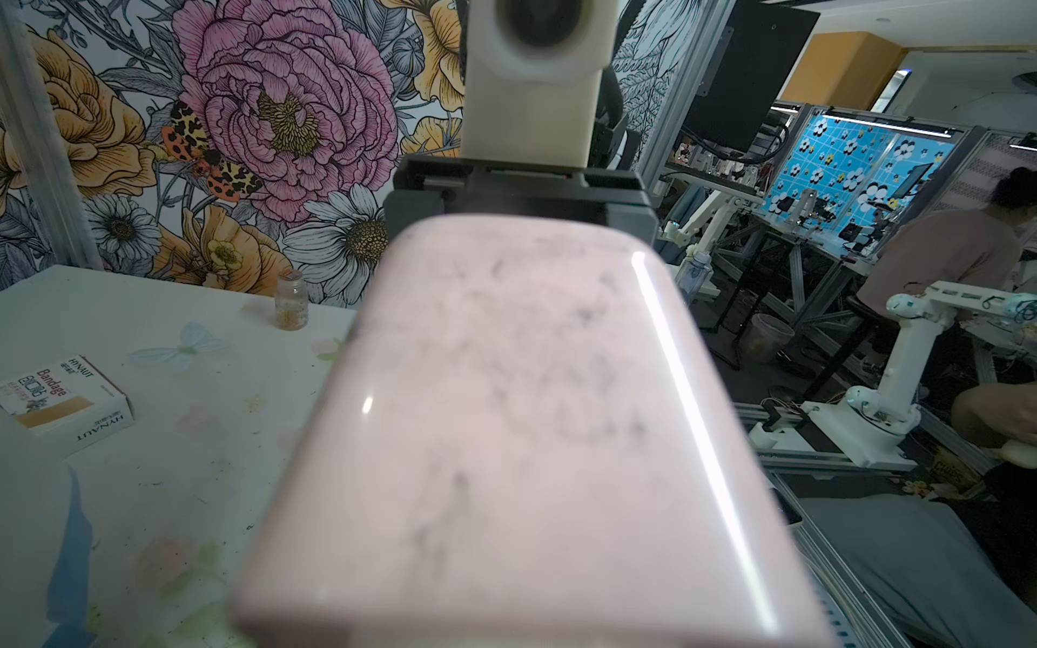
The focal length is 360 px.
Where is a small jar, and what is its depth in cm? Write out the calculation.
Location: (289, 300)
Edge pixels: (291, 268), (291, 330)
Size in the image = 330 - 268 = 62 px
True size ≈ 10.4 cm
Distance from the camera = focal length * true size / size in the image = 360 * 10.4 / 62 = 60.4 cm
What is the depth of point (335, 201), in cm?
70.0
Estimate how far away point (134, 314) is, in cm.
60.0
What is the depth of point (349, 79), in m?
0.605
